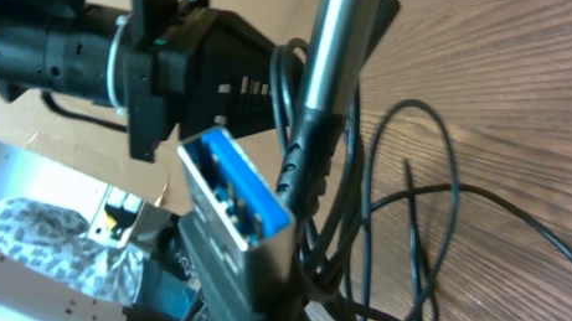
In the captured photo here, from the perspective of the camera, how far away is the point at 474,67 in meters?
0.365

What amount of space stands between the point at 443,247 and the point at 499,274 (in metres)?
0.048

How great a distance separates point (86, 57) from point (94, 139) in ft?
2.706

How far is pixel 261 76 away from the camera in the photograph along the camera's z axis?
0.213 metres

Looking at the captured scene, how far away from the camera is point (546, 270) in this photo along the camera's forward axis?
0.246 meters

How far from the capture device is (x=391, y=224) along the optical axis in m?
0.376

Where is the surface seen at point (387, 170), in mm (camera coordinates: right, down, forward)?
(101, 9, 415)

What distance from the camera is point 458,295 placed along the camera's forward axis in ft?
0.947

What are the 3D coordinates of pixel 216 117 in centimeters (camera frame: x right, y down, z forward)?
(-3.8, -2.4, 21.7)

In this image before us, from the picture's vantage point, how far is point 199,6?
231mm

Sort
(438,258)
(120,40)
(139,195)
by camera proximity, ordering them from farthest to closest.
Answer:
(139,195), (438,258), (120,40)

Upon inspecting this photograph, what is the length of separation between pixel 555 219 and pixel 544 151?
0.048m

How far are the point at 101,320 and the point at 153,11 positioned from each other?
0.391 m

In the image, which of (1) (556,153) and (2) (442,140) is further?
(2) (442,140)

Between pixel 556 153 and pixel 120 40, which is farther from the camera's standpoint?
pixel 556 153

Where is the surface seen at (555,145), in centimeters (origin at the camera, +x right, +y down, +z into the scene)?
(17.3, -1.0, 27.1)

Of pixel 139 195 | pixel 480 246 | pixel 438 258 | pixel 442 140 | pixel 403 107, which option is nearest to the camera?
pixel 480 246

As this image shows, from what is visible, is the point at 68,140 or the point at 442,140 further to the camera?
the point at 68,140

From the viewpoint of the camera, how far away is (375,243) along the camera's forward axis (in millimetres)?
385

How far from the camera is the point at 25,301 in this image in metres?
0.399

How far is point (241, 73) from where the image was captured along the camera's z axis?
0.680 ft

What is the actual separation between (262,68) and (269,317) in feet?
0.495

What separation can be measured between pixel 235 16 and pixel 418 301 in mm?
240
